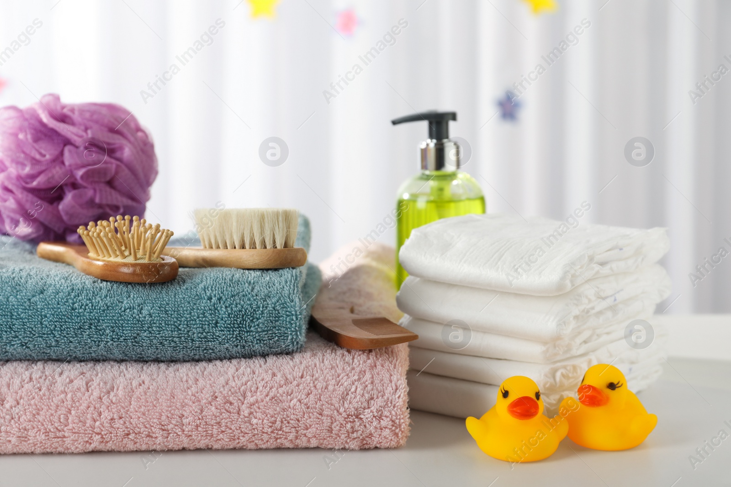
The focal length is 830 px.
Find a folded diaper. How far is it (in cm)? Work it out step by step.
Location: (537, 308)
Endpoints: (403, 310), (668, 295)
Apparent size = sqrt((668 - 403)**2 + (310 - 295)**2) = 265 px
True size ~ 18.4 cm
Distance from the camera = focal length * true size / apparent size = 830 * 18.4 / 265 = 57.6 cm
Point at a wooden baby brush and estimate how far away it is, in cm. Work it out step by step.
Location: (244, 240)
Endpoints: (165, 249), (295, 236)
Apparent size = sqrt((295 - 165)**2 + (249 - 236)**2) = 131 px
True size ~ 8.8 cm
Distance from the camera = focal length * true size / apparent size = 830 * 8.8 / 131 = 55.8 cm
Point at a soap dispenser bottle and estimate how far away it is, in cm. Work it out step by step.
Location: (435, 182)
Endpoints: (400, 286), (449, 112)
Apparent size = sqrt((449 - 400)**2 + (286 - 112)**2) = 181 px
True size ~ 16.2 cm
Distance from the camera = focal length * true size / apparent size = 830 * 16.2 / 181 = 74.3 cm
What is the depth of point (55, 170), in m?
0.633
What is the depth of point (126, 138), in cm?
65.8
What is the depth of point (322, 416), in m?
0.510
